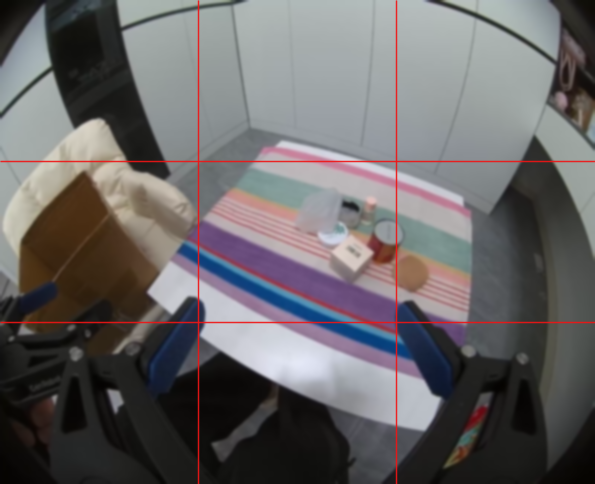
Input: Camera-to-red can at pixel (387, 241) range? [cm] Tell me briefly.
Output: About 34.5 cm.
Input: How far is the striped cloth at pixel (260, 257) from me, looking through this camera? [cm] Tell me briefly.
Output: Looks like 40.3 cm.
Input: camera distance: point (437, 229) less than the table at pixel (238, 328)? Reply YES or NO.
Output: NO
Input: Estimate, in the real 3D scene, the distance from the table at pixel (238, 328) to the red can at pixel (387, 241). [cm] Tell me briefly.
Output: 27.0 cm or so.
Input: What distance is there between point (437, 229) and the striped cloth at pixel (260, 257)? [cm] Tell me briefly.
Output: My estimate is 36.8 cm.
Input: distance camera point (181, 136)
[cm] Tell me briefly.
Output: Its depth is about 115.6 cm.
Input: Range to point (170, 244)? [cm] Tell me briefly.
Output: It's roughly 48.6 cm from the lens.
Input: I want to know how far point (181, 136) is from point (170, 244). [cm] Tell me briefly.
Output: That's roughly 98.8 cm.
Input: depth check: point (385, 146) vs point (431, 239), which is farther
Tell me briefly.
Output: Point (385, 146), I'd say.
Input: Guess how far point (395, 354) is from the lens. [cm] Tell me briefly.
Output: Looks like 28.9 cm.
